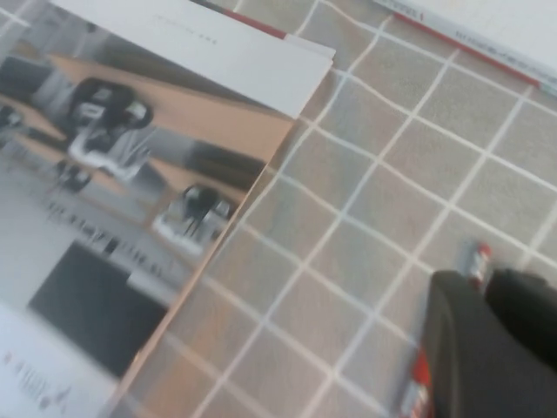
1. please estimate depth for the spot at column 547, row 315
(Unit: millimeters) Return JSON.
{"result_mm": 92}
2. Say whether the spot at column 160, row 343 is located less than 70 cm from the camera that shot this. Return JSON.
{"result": true}
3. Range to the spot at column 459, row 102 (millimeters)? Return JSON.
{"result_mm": 316}
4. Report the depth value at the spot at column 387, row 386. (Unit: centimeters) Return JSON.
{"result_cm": 27.3}
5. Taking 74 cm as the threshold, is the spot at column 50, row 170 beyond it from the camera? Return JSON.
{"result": false}
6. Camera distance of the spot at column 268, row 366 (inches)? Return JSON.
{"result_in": 11.3}
